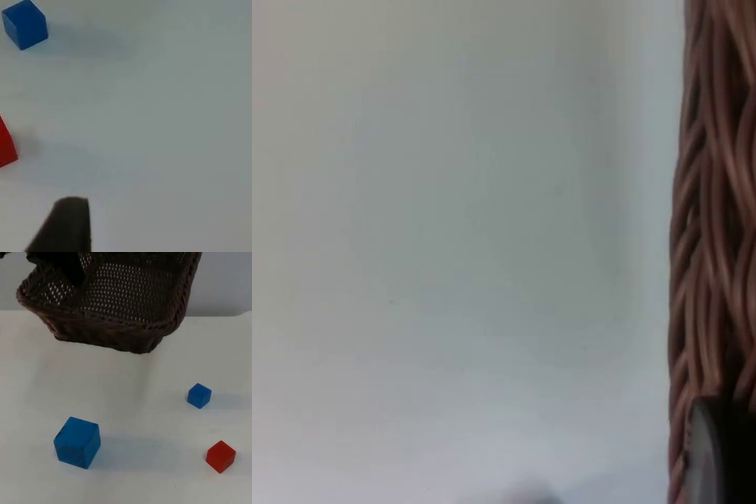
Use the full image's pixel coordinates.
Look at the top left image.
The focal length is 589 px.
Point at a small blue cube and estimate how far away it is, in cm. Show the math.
Location: (24, 22)
Edge pixels: (15, 4), (35, 44)
Apparent size = sqrt((35 - 15)^2 + (44 - 4)^2) = 45 px
Actual size ≈ 4.0 cm
Depth = focal length * actual size / apparent size = 589 * 4.0 / 45 = 52.4 cm
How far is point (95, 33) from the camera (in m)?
0.546
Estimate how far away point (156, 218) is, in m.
0.423
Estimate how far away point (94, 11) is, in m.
0.565
